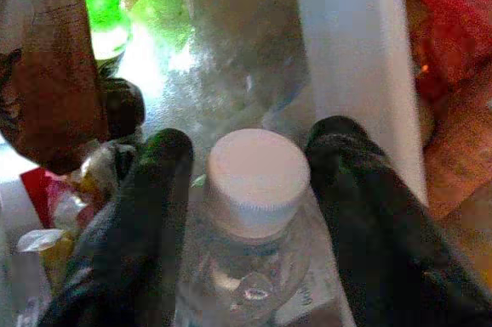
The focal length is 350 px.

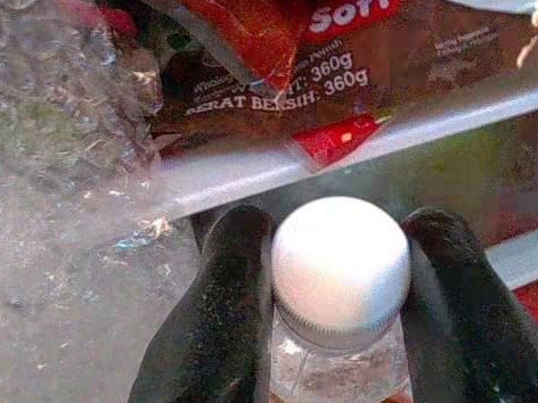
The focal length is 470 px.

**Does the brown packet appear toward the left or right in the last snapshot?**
Right

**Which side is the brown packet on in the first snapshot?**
Right

